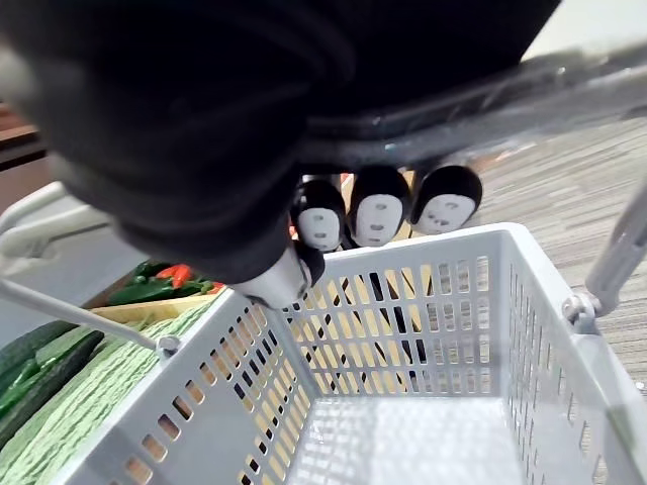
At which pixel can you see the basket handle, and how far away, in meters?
(567, 76), 0.055 meters

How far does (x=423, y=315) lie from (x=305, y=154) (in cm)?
25.2

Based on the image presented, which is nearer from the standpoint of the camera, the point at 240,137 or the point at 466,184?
the point at 240,137

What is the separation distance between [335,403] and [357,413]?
32 millimetres

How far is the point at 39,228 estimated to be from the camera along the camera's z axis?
97mm

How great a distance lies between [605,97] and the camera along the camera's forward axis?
54 millimetres

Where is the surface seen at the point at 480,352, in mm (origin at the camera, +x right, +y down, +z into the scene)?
(156, 92, 288)

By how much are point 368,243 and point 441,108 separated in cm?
4.7

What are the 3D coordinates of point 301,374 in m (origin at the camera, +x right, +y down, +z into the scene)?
(-0.016, 0.143, 0.363)

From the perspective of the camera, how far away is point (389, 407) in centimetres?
33.2

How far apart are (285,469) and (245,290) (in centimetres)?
29.8

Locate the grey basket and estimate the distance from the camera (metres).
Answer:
[404,323], 0.302 metres

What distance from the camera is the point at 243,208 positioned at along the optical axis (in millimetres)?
63

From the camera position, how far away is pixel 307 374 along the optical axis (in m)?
0.367

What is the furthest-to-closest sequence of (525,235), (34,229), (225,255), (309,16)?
1. (525,235)
2. (34,229)
3. (225,255)
4. (309,16)

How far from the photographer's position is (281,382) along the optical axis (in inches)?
12.88

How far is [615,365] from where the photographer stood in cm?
10.7

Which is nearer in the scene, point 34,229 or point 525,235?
point 34,229

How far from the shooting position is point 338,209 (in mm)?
92
